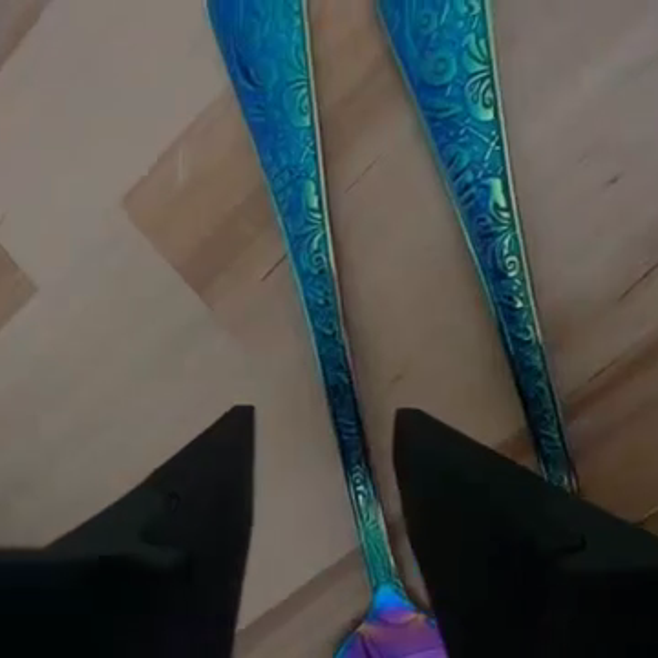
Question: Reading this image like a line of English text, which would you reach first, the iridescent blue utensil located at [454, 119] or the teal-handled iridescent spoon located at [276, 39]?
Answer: the teal-handled iridescent spoon

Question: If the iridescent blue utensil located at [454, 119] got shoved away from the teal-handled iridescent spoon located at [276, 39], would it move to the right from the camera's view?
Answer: yes

